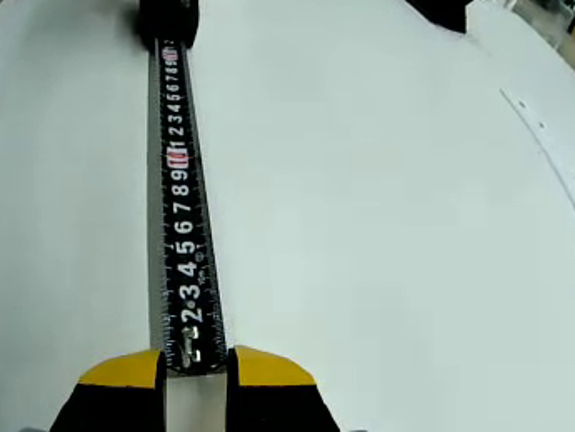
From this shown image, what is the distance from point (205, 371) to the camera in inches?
4.84

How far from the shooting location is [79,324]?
127 mm

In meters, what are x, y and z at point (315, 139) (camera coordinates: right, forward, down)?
(0.019, 0.222, -0.048)

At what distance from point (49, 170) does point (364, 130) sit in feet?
0.668

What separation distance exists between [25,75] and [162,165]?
0.490 ft

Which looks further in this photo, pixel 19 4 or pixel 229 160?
pixel 19 4

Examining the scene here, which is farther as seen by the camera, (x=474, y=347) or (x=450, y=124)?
(x=450, y=124)

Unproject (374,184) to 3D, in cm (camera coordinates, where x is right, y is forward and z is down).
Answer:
(5.4, 21.5, -1.8)

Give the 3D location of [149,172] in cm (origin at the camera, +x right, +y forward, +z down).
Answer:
(-7.3, 17.6, -2.3)

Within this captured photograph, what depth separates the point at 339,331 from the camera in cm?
16.0

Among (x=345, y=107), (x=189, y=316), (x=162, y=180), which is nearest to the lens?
(x=189, y=316)

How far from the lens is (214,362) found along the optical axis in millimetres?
123

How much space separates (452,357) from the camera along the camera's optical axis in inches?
6.62

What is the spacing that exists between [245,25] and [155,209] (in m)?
0.210

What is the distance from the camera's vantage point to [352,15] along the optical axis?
35.3cm

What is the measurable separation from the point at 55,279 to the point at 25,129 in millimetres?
107

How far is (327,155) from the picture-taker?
0.217 meters

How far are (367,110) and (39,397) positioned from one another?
26.7cm

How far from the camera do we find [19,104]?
6.98 inches

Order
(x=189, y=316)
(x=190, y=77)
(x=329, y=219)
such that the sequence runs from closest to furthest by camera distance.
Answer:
(x=189, y=316) → (x=329, y=219) → (x=190, y=77)

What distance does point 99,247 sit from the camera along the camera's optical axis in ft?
0.484

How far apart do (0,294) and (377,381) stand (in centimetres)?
17.9

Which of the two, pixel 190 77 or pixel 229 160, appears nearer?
pixel 229 160
